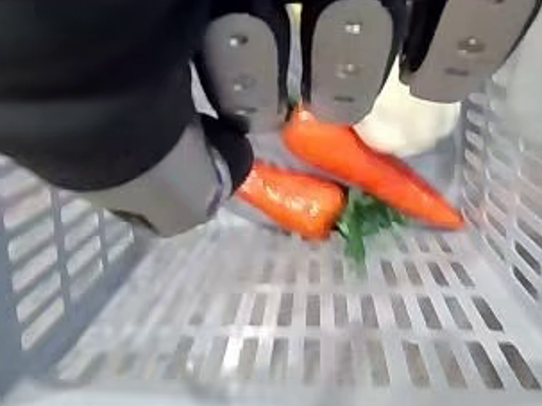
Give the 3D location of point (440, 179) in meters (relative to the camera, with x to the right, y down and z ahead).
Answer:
(0.123, -0.018, 0.400)

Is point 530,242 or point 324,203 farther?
point 324,203

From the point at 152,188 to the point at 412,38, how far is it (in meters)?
0.054

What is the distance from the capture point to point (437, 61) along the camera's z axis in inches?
3.75

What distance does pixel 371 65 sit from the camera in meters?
0.093

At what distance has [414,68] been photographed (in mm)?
101

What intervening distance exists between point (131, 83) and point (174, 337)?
0.766 ft

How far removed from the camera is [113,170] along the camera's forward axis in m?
0.080

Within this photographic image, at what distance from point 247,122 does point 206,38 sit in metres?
0.027

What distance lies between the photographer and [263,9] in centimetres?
8.3

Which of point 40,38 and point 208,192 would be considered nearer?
point 40,38

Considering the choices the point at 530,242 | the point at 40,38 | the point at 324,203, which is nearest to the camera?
the point at 40,38

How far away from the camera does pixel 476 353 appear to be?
0.249 metres

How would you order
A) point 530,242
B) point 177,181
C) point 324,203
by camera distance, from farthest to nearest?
point 324,203 → point 530,242 → point 177,181

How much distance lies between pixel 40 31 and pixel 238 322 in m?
0.247

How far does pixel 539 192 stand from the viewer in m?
0.256

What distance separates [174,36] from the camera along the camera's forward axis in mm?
68

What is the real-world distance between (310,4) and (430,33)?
2.1cm

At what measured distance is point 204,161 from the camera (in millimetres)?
99

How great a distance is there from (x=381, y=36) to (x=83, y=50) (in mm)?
49

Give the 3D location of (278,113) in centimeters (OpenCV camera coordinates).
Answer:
(0.1, -1.8, 10.7)

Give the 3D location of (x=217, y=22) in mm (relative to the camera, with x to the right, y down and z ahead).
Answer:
(-9, -29, 83)
